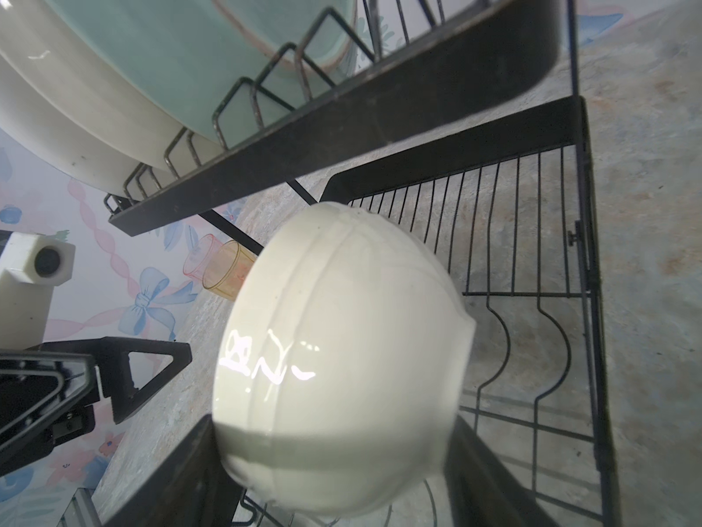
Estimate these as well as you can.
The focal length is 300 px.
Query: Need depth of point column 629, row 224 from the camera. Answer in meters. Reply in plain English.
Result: Point column 629, row 224 appears at a camera distance of 0.252 meters.
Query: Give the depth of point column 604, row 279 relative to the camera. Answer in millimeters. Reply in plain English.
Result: From the viewpoint of this photo, point column 604, row 279 is 242 millimeters away.
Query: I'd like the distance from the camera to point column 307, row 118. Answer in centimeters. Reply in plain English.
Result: Point column 307, row 118 appears at a camera distance of 9.4 centimeters.
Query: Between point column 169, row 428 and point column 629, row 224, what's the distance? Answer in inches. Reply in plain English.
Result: The segment joining point column 169, row 428 and point column 629, row 224 has a length of 24.4 inches.
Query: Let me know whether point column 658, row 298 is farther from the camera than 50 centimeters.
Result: No.
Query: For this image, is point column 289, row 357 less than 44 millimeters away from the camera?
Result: No.
